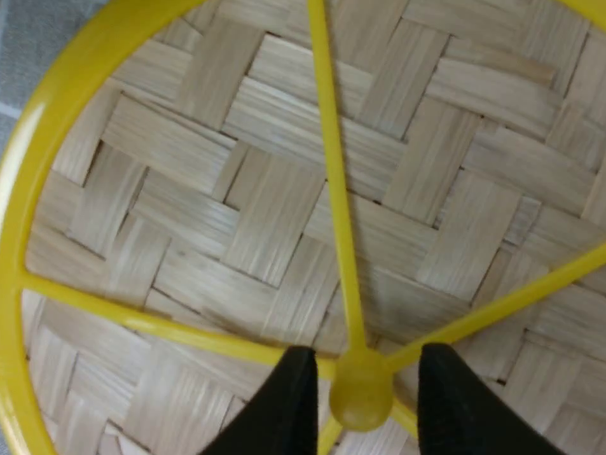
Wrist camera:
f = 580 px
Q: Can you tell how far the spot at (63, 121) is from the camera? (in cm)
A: The depth is 16.0cm.
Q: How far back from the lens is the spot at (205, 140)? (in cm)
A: That's 14.7cm.
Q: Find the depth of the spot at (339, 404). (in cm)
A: About 12.8cm from the camera.
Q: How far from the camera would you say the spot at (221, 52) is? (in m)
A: Close to 0.147m.
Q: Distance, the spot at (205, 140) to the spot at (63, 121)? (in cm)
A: roughly 4.1cm
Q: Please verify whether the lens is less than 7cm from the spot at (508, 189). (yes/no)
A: no
